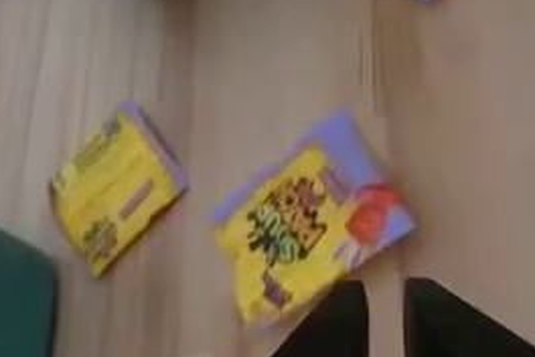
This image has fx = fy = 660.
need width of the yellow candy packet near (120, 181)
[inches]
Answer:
Close to 2.9 in.
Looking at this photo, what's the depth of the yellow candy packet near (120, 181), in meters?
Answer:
Looks like 0.353 m.
